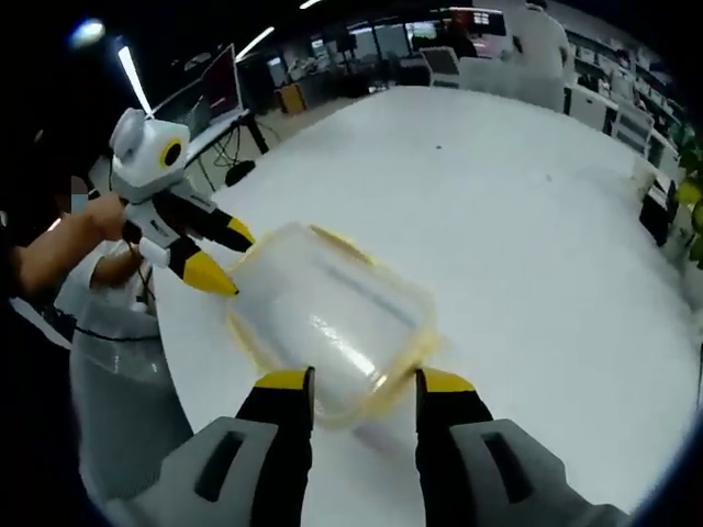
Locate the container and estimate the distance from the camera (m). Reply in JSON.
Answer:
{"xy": [330, 318], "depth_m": 0.216}

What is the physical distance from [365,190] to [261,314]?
0.756 feet

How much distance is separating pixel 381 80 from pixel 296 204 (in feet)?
15.449

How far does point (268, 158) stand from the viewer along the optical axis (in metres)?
0.565

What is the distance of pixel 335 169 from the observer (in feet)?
1.336

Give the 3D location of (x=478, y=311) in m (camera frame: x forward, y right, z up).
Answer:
(0.192, 0.108, -0.041)

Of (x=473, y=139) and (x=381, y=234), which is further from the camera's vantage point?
(x=473, y=139)

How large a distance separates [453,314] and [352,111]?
2.443 feet

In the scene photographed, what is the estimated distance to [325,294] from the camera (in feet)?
0.754

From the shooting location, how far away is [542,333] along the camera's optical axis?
0.159m

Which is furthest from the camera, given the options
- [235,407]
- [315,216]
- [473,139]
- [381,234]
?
[473,139]

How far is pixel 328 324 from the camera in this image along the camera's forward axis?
21.3cm

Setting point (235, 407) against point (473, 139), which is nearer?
point (235, 407)

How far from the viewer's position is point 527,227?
0.749 feet

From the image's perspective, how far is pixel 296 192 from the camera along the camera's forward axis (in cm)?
39.2

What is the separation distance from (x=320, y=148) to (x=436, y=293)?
0.450m

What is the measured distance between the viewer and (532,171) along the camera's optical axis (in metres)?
0.286

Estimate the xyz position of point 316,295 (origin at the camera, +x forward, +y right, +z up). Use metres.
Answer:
(0.230, -0.044, -0.029)
